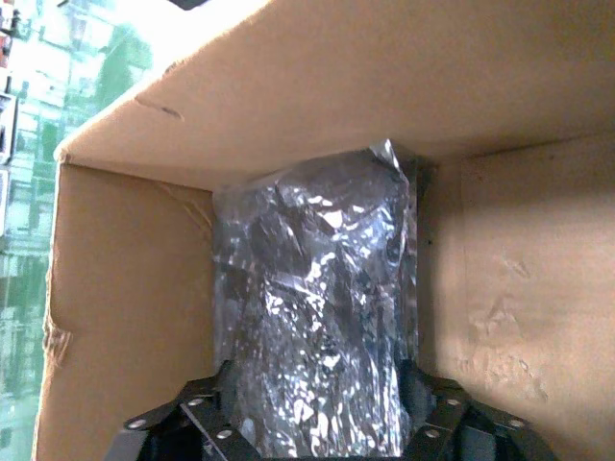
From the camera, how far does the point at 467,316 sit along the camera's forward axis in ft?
0.678

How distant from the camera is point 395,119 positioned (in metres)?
0.164

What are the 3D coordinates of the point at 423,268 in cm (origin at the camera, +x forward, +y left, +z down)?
(22.5, -7.0, 2.4)

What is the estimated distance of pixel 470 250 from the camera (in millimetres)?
208

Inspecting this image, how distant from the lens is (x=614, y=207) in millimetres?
168

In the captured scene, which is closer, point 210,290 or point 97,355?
point 97,355

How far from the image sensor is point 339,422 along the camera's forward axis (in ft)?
0.681

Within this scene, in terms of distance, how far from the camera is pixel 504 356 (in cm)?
19.3

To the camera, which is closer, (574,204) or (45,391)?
(574,204)

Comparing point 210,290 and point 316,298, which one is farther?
point 210,290

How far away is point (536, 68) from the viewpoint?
12.3 cm

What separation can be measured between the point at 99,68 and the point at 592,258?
363.1 centimetres

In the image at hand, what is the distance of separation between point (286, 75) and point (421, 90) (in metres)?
0.050

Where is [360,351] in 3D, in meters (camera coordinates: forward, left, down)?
(0.203, -0.030, 0.066)

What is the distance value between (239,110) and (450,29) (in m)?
0.089

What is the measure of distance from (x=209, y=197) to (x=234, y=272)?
0.066 metres

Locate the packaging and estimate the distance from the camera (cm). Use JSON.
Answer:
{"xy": [318, 318], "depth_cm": 21.9}

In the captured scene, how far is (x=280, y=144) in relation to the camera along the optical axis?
198mm
